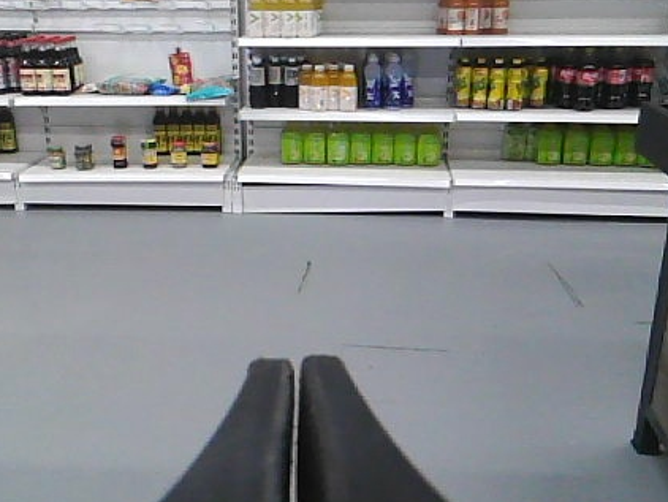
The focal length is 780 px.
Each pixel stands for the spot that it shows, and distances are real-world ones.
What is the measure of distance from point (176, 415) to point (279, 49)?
195.8 cm

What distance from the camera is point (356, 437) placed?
4.04 inches

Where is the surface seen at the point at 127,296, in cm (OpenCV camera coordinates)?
(-61.2, 13.7, 229.6)

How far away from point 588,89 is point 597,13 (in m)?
0.378

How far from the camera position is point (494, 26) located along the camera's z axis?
3148 mm

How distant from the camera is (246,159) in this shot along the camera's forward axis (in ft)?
11.471

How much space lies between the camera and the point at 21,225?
2.864 metres

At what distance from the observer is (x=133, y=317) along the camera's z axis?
7.091 ft

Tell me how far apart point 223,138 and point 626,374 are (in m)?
2.075

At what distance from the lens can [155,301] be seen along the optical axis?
2.257 m

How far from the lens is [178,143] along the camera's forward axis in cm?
333.9

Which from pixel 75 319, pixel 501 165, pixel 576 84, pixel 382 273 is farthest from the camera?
pixel 501 165

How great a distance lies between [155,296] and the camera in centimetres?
229.5

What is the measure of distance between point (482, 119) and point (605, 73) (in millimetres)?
510

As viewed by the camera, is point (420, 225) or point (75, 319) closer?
point (75, 319)

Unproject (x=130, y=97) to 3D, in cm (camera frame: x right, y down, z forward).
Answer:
(-84.1, -63.4, 317.7)

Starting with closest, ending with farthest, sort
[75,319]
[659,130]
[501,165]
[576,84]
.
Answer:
[659,130] → [75,319] → [576,84] → [501,165]

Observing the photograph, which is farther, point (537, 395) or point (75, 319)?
point (75, 319)

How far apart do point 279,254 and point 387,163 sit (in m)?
0.943

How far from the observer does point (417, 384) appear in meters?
1.864

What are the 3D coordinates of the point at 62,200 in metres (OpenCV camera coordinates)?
(-1.150, -0.214, 3.261)

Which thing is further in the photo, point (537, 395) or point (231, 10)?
point (231, 10)

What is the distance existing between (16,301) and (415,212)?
1451 mm
